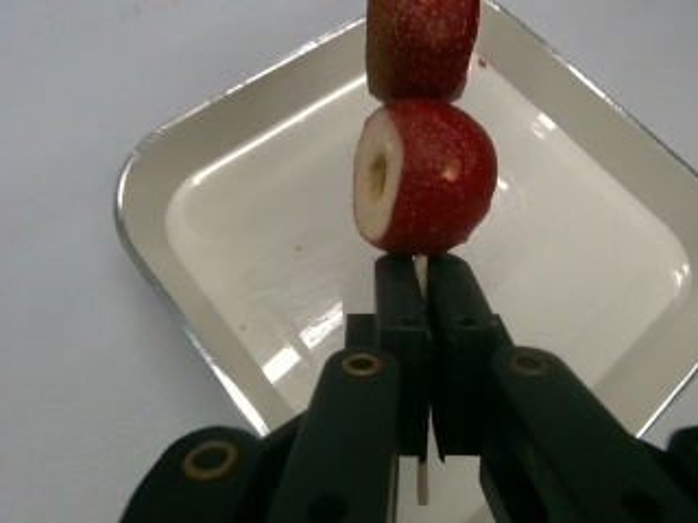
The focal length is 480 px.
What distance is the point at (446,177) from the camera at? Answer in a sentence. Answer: The camera is separated from the point at (446,177) by 8.6 cm.
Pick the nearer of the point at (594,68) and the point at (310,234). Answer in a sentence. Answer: Looking at the point at (594,68) and the point at (310,234), the camera sits closer to the point at (310,234).
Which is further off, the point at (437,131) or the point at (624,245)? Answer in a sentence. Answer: Between the point at (437,131) and the point at (624,245), the one lying at greater depth is the point at (624,245).
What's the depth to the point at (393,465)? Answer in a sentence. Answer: Relative to the camera, the point at (393,465) sits at a depth of 5.4 cm.
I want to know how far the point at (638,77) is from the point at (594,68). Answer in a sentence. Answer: A string stretched from the point at (638,77) to the point at (594,68) would measure 1.8 cm.
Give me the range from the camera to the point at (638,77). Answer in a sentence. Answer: The distance between the camera and the point at (638,77) comes out to 18.6 cm.
